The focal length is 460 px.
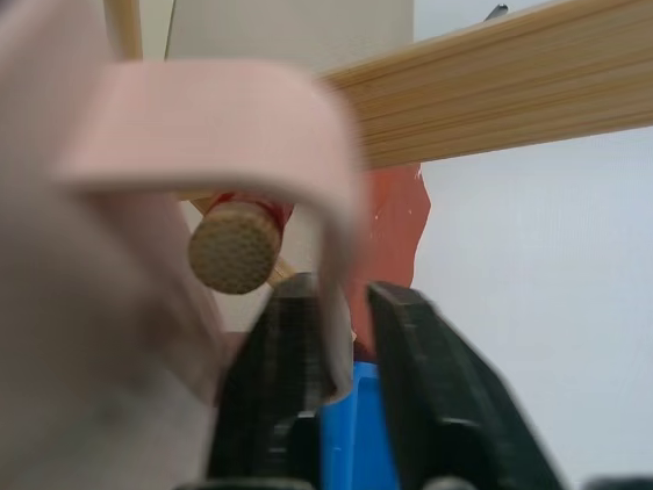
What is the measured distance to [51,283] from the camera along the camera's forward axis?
69mm

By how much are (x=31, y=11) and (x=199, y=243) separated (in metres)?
0.039

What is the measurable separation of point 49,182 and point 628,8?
92 mm

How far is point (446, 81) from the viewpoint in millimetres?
98

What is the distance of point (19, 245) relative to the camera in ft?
0.204

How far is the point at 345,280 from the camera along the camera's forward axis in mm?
73

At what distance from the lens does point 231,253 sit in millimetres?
75

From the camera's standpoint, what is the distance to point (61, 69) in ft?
0.191

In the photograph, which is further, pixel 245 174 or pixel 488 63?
pixel 488 63

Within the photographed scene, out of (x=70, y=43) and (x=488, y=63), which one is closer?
(x=70, y=43)

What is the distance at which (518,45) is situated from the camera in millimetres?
87

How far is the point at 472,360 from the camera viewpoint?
0.074 m

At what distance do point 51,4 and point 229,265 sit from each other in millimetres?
44

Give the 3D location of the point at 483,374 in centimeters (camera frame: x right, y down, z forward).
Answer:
(2.4, 2.0, 7.2)

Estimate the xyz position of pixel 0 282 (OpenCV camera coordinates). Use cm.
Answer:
(-4.7, 0.5, 6.4)

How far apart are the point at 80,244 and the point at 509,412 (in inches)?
2.71

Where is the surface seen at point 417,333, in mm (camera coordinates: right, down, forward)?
(15, 15, 77)

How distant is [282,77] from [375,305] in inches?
1.90

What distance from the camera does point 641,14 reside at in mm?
74
